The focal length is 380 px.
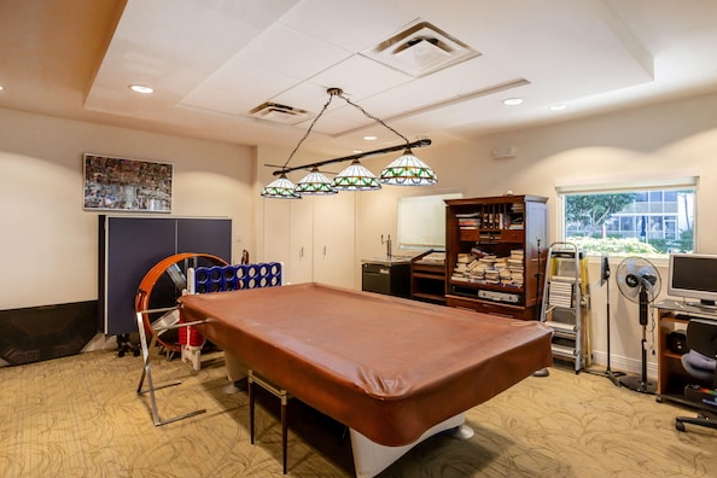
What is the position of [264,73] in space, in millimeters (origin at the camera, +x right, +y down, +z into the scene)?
(-712, -1265, 2938)

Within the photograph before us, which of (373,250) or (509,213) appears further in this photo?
(373,250)

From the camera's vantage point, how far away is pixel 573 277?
4.26 m

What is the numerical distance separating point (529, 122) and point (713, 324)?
2.69 metres

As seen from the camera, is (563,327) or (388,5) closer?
(388,5)

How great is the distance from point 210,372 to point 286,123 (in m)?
2.85

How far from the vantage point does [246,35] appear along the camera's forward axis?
2261 mm

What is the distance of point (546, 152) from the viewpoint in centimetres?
452

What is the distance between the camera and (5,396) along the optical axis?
342 cm

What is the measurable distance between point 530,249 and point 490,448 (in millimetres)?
2277

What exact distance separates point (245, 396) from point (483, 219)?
3205mm

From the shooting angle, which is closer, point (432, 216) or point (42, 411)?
point (42, 411)

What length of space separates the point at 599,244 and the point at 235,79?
13.5 feet

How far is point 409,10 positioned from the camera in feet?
6.78

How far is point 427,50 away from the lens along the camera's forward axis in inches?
101

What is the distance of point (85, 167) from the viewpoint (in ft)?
14.8

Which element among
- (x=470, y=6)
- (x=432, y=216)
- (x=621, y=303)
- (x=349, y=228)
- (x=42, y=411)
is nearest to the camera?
(x=470, y=6)

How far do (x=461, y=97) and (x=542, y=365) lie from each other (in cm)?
241

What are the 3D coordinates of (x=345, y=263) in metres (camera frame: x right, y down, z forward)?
(-0.22, 0.44, 6.72)

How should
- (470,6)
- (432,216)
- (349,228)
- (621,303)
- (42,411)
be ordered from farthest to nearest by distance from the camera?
(349,228) > (432,216) > (621,303) > (42,411) > (470,6)

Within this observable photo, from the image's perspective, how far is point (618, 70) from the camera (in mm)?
2724

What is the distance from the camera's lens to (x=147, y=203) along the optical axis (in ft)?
16.2

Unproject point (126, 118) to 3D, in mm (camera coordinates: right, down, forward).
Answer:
(-2628, -1359, 4381)
